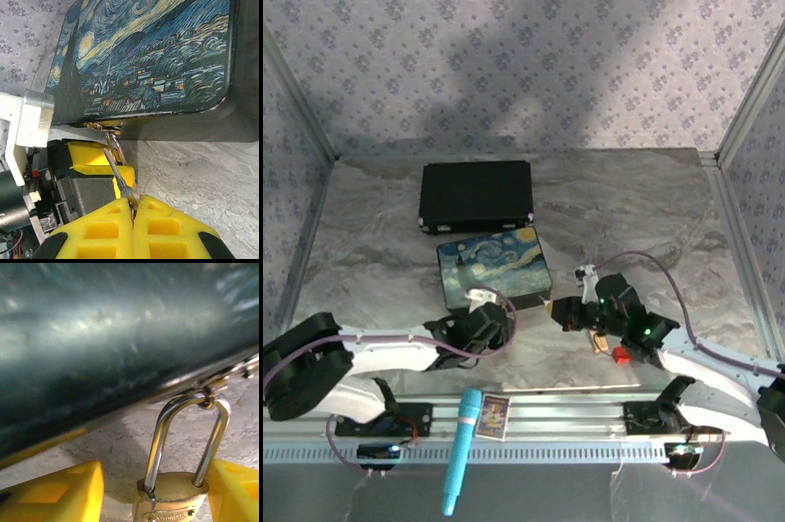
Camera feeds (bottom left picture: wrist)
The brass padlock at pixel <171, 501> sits 83 mm from the camera.
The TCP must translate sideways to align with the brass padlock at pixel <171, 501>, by 7 mm right.
